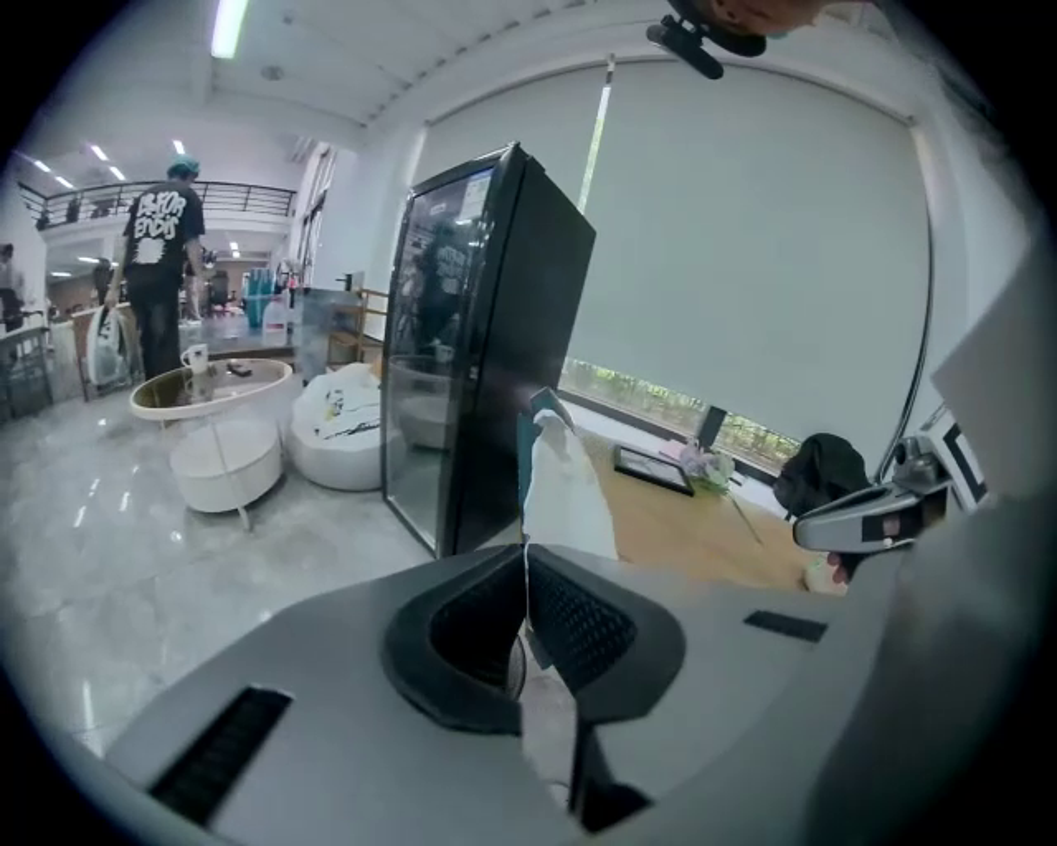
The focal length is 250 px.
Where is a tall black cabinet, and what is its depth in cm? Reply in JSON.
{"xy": [478, 346], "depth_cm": 45.0}
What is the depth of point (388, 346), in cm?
62.5
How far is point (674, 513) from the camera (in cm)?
42.5
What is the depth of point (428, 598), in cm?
6.3
